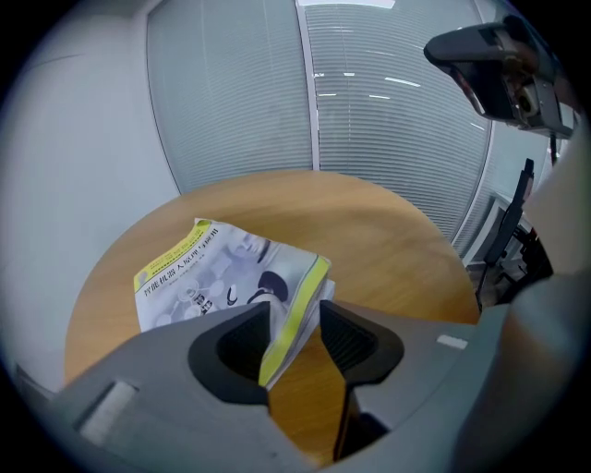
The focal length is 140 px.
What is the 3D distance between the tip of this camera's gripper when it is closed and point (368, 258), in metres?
0.121

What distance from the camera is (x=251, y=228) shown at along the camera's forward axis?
0.261 meters

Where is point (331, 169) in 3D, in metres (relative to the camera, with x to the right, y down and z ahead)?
(0.200, -0.352, 0.689)

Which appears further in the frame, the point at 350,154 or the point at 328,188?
the point at 350,154

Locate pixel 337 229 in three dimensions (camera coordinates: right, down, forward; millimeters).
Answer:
(75, -10, 237)

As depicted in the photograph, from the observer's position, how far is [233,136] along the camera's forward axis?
2.162ft

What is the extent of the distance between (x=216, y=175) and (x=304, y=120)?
25.56 inches

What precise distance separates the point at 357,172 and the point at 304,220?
0.598m

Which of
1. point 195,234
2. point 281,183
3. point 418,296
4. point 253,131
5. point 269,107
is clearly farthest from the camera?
point 253,131

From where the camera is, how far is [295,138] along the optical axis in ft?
2.059

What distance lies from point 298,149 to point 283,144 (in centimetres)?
8.2

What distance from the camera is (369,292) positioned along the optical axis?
0.141m

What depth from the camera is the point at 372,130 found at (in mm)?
529

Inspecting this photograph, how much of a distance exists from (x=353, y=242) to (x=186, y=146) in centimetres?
114.5

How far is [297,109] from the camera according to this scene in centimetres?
53.8

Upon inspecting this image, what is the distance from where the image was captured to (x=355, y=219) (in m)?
0.257

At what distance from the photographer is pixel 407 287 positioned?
13.6 cm

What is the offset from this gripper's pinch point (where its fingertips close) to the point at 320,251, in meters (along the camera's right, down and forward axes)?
(0.031, -0.030, 0.090)

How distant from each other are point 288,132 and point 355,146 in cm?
34.7

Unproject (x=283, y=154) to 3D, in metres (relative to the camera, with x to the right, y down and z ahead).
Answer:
(-0.057, -0.437, 0.691)

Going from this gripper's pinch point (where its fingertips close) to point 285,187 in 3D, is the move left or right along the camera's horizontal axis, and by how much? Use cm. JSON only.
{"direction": "left", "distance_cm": 3.6}

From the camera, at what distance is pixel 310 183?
444mm

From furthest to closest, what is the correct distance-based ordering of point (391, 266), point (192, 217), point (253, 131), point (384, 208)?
point (253, 131), point (192, 217), point (384, 208), point (391, 266)

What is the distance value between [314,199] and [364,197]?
0.434 ft

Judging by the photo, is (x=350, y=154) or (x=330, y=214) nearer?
(x=330, y=214)

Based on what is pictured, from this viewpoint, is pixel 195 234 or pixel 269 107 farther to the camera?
pixel 269 107
